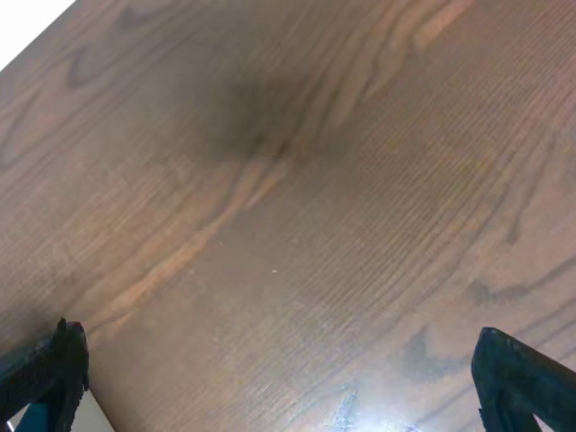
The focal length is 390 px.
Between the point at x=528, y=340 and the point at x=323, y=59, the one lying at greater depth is the point at x=323, y=59.
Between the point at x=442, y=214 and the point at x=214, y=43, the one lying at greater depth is the point at x=214, y=43.
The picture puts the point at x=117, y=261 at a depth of thirty-nine centimetres.
